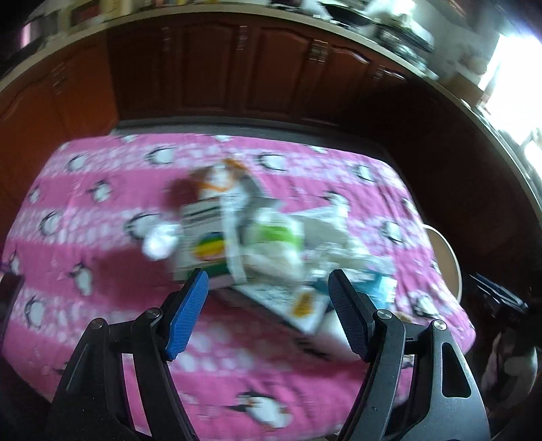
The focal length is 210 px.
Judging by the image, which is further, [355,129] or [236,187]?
[355,129]

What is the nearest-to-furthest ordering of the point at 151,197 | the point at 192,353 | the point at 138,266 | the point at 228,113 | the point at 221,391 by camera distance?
the point at 221,391
the point at 192,353
the point at 138,266
the point at 151,197
the point at 228,113

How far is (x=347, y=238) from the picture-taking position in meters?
0.22

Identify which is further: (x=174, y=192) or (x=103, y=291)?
(x=174, y=192)

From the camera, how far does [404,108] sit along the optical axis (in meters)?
1.14

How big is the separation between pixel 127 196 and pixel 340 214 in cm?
31.2

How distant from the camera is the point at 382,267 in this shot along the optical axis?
195 mm

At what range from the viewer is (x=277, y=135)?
1284 millimetres

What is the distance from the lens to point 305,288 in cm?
20.1

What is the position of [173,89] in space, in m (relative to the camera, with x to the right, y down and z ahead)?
(-0.548, -0.765, 0.940)

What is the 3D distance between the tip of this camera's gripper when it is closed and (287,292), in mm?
76

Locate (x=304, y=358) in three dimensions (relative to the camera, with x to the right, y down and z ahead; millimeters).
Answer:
(38, 145, 188)

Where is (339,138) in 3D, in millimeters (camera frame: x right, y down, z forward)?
(532, -622, 1413)

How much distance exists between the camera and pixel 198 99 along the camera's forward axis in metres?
1.04

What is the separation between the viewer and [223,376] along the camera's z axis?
0.529 ft

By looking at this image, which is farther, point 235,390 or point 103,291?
point 103,291

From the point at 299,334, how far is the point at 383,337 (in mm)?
141

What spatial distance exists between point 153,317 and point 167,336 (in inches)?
0.41

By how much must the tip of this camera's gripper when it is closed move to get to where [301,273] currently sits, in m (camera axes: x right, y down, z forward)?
(0.033, 0.014, 0.065)

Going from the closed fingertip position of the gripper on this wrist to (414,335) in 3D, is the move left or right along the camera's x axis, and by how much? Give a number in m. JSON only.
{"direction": "right", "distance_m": 0.060}

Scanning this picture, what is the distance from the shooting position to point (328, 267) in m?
0.20

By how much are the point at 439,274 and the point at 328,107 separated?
1233 mm

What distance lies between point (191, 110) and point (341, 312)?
4.387ft

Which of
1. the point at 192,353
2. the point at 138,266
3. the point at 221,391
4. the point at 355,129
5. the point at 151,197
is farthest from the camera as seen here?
the point at 355,129

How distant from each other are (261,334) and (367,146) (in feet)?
5.49

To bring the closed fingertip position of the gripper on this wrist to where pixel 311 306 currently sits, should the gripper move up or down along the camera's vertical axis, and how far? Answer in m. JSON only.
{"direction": "down", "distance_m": 0.048}

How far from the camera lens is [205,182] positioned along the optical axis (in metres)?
0.26
